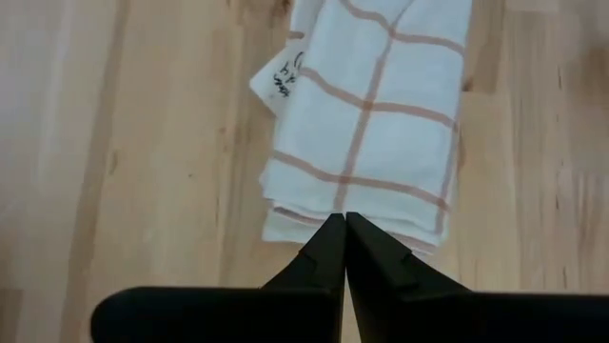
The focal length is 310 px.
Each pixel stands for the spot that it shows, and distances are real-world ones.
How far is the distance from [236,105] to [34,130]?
0.503 feet

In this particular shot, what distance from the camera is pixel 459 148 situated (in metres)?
0.237

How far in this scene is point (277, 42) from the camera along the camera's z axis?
0.814ft

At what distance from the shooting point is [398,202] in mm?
209

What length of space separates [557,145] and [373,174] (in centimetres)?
15.3

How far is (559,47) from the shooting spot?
250mm

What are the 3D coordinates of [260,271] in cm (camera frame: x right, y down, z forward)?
(-3.4, 6.9, 21.9)

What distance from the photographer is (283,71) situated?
0.239 meters

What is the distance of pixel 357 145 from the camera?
8.44 inches

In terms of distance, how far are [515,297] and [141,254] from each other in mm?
237

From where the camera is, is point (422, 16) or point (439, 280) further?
point (422, 16)

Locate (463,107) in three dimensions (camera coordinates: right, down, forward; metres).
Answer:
(0.124, -0.053, 0.242)

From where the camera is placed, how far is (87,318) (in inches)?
8.33

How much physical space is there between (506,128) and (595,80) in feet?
0.279

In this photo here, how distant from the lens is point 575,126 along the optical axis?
240 mm

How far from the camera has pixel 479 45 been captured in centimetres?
24.9

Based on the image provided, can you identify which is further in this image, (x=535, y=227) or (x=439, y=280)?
(x=535, y=227)

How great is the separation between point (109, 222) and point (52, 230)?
1.61 inches

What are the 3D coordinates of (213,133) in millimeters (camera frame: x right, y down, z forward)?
(-71, -31, 234)

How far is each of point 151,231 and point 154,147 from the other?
0.062 m

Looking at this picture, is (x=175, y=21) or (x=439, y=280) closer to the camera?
(x=439, y=280)
